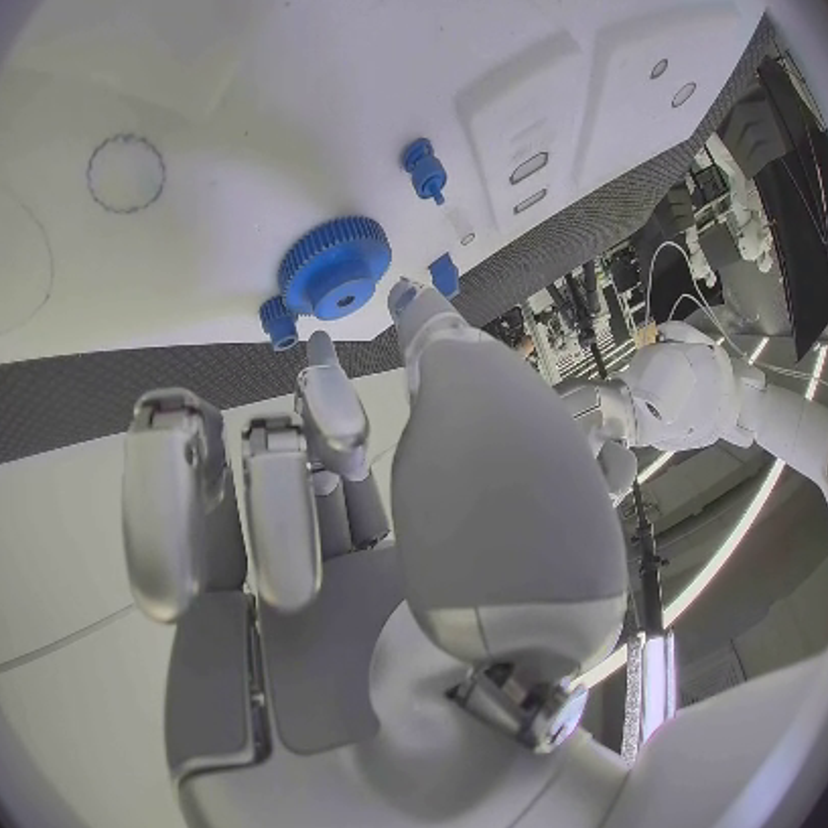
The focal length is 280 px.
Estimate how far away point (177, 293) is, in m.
0.099
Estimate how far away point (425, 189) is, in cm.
10.2
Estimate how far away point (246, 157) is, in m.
0.068
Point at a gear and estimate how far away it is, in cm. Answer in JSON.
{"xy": [337, 270], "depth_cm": 12.9}
